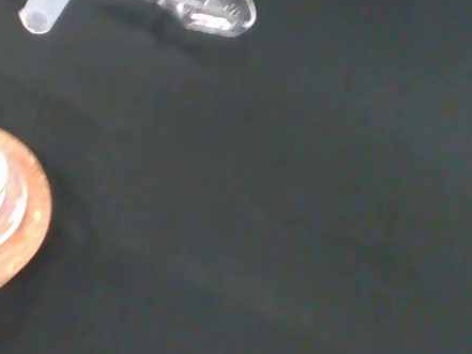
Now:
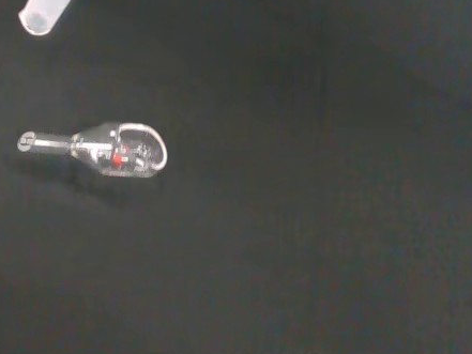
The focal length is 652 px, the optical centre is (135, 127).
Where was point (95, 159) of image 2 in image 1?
[181, 12]
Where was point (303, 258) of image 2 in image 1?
[384, 137]
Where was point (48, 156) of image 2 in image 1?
[134, 2]
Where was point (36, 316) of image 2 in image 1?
[121, 153]
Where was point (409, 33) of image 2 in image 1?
out of view
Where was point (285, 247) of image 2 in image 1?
[366, 124]
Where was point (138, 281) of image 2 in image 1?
[221, 136]
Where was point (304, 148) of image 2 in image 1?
[389, 31]
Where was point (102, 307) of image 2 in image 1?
[185, 155]
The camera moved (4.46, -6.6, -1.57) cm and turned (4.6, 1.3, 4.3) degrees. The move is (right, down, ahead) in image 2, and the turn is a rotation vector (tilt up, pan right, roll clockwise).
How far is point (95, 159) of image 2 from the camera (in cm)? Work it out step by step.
Match in image 1: (181, 12)
Lens distortion: small
Without the rotation = (181, 12) rotated by (-4.6, -1.3, -4.3) degrees = (159, 63)
Parallax in y = 63 - 159 = -96 px
Pixels from centre = 63 - 127 = -64 px
Depth = (focal length * move down - pixels from centre * move ahead) / parallax = (652 * (-6.6) - (-64) * (-1.57)) / (-96) = (-4303.2 - 100.48) / (-96) = -4403.68 / (-96) = 45.9 cm
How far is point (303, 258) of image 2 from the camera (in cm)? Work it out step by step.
Match in image 1: (384, 137)
Lens distortion: small
Without the rotation = (384, 137) rotated by (-4.6, -1.3, -4.3) degrees = (370, 171)
Parallax in y = 171 - 258 = -87 px
Pixels from centre = 171 - 127 = 44 px
Depth = (focal length * move down - pixels from centre * move ahead) / parallax = (652 * (-6.6) - 44 * (-1.57)) / (-87) = (-4303.2 - (-69.08)) / (-87) = -4234.12 / (-87) = 48.7 cm
